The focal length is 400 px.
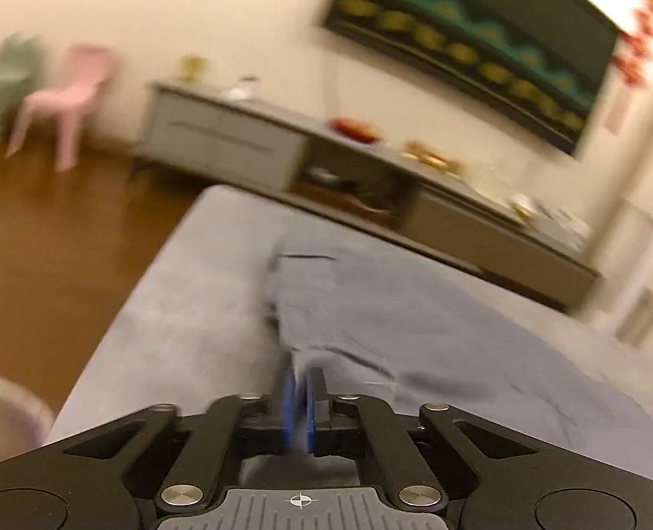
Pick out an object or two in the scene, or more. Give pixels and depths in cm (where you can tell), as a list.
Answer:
- grey shirt (405,320)
- low grey media cabinet (351,164): 181.4 cm
- dark wall screen (470,40): 155.3 cm

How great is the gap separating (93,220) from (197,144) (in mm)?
520

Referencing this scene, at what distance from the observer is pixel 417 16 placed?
1.511m

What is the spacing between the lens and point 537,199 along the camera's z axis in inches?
79.55

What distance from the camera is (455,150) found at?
6.239 ft

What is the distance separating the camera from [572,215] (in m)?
2.066

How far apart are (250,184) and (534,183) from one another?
4.928ft

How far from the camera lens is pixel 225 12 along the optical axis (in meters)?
1.571

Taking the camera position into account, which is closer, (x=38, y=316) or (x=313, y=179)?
(x=38, y=316)

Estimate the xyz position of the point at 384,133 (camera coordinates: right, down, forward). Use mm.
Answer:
(282, -635, 1864)

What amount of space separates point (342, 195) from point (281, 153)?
1.061ft

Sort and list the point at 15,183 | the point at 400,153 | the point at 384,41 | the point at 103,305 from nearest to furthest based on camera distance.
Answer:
the point at 103,305 → the point at 15,183 → the point at 384,41 → the point at 400,153

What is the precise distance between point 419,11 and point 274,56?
2.270 feet

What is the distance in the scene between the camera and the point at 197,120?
1471 millimetres

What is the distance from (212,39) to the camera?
1629 mm

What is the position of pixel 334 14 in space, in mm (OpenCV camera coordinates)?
(47, -1090, 1515)

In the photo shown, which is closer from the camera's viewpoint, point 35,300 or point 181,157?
point 35,300

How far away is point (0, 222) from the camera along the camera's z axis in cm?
100.3
